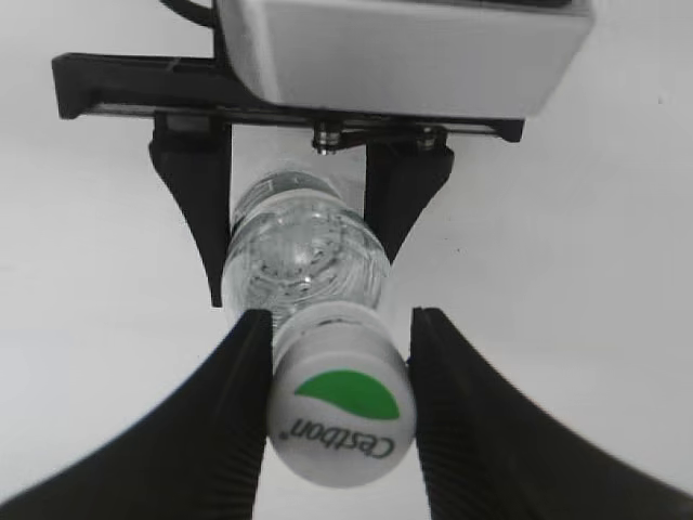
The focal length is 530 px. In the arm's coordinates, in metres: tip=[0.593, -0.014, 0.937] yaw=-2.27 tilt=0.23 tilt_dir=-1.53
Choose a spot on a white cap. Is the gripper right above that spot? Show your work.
White cap: at (339, 413)
Going straight down, the gripper lands at: (343, 351)
Offset right in the picture ≈ -0.005 m
Offset up in the picture ≈ -0.003 m
Picture right, in the arm's axes = (cos(yaw), sin(yaw)) = (cos(-2.27), sin(-2.27)) = (-0.644, -0.765)
Picture up, in the arm's axes = (-sin(yaw), cos(yaw)) = (0.765, -0.644)
Move = offset right * picture right + offset up * picture up = -0.005 * (-0.644, -0.765) + (-0.003) * (0.765, -0.644) = (0.001, 0.006) m
Target = tip + move = (0.593, -0.014) + (0.001, 0.006) = (0.594, -0.008) m
Length of the move = sqrt(0.001^2 + 0.006^2) = 0.006 m
Lined up (within 0.02 m)? 0.006 < 0.02, so yes
